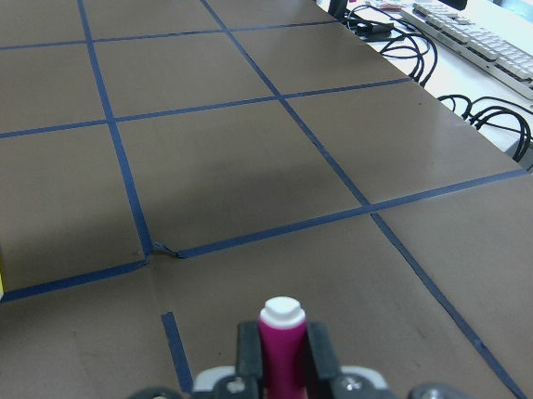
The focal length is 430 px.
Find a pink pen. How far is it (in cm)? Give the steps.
Pixel: (281, 324)
Endpoints: (264, 357), (302, 357)
Apparent size = 302 - 264 = 38 px
Real size ~ 1.2 cm
Distance from the camera = focal length * real size / apparent size = 430 * 1.2 / 38 = 13.6 cm
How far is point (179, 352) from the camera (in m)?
0.336
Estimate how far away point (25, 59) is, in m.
0.653
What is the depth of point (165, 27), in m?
0.775
